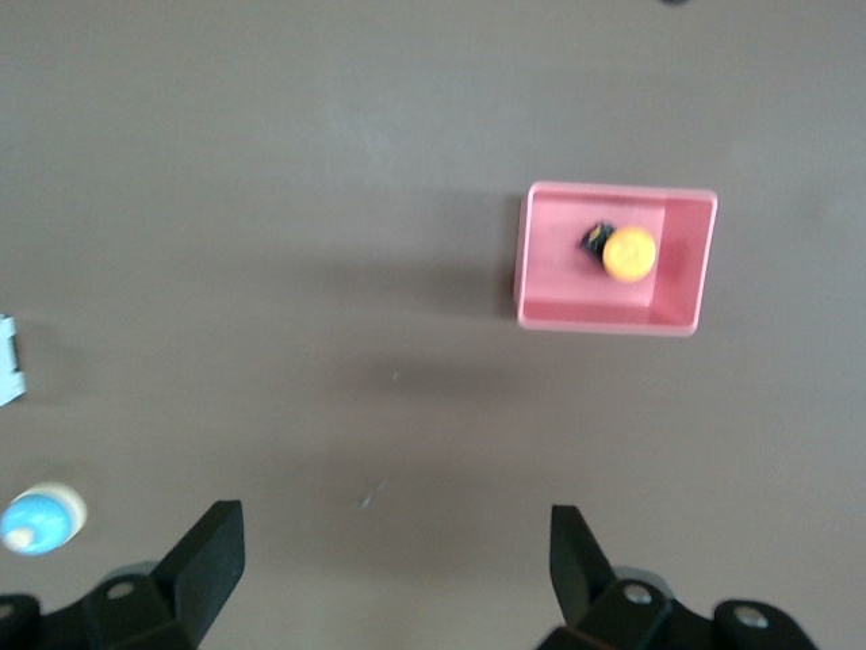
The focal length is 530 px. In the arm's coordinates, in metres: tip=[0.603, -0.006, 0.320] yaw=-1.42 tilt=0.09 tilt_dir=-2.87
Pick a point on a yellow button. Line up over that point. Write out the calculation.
Yellow button: at (629, 249)
Spot straight below the gripper: (417, 321)
Offset right in the picture ≈ 0.160 m
Offset up in the picture ≈ 0.068 m
Picture right, in the arm's axes = (cos(yaw), sin(yaw)) = (cos(-1.42), sin(-1.42)) = (0.150, -0.989)
Picture up, in the arm's axes = (-sin(yaw), cos(yaw)) = (0.989, 0.150)
Move = offset right × picture right + offset up × picture up = 0.160 × (0.150, -0.989) + 0.068 × (0.989, 0.150) = (0.091, -0.148) m
Target = tip + move = (0.603, -0.006) + (0.091, -0.148) = (0.694, -0.154) m
Length of the move = √(0.091² + (-0.148)²) = 0.174 m
Lined up already (within 0.02 m)? 0.174 ≥ 0.02, so no
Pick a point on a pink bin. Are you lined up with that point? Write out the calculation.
Pink bin: at (563, 290)
Spot straight below the gripper: (417, 321)
Offset right in the picture ≈ 0.133 m
Offset up in the picture ≈ 0.026 m
Picture right, in the arm's axes = (cos(yaw), sin(yaw)) = (cos(-1.42), sin(-1.42)) = (0.150, -0.989)
Picture up, in the arm's axes = (-sin(yaw), cos(yaw)) = (0.989, 0.150)
Move = offset right × picture right + offset up × picture up = 0.133 × (0.150, -0.989) + 0.026 × (0.989, 0.150) = (0.046, -0.128) m
Target = tip + move = (0.603, -0.006) + (0.046, -0.128) = (0.649, -0.134) m
Length of the move = √(0.046² + (-0.128)²) = 0.136 m
Lined up (within 0.02 m)? 0.136 ≥ 0.02, so no
